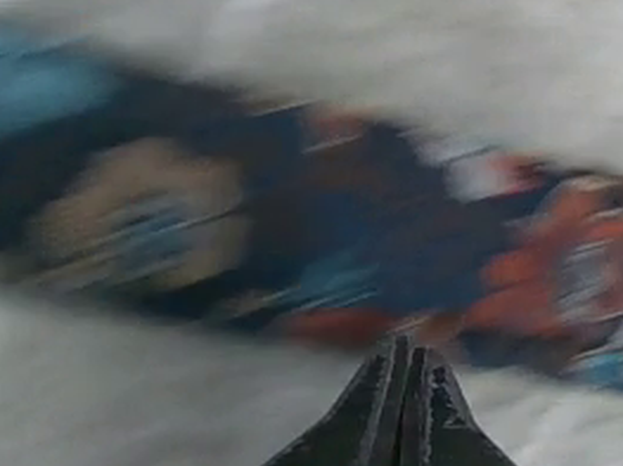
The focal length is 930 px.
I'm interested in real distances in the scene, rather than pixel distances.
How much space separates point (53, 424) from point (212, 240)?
39 mm

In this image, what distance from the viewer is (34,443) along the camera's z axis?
0.510ft

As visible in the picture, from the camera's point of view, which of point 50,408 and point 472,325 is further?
point 472,325

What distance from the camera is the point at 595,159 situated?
0.182 metres

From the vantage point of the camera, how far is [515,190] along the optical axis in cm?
17.7

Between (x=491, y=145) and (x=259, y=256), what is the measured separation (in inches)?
1.91

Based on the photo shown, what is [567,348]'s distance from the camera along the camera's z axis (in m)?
0.191

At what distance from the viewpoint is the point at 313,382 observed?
0.562 feet

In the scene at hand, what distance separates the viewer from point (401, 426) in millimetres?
107

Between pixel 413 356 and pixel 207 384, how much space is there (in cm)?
4.3

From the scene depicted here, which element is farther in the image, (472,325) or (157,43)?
(472,325)

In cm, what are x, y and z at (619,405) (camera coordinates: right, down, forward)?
(6.9, 3.9, 20.1)

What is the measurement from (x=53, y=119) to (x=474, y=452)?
8.3cm

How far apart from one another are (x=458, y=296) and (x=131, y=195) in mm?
65

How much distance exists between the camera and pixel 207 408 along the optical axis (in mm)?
165

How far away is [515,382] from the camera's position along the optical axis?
18.8 cm

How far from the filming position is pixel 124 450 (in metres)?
0.161

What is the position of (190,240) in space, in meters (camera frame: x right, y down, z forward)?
(-0.019, 0.001, 0.156)

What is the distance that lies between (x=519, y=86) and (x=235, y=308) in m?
0.067

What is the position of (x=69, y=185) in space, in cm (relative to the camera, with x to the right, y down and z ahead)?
(-3.6, -0.7, 14.8)
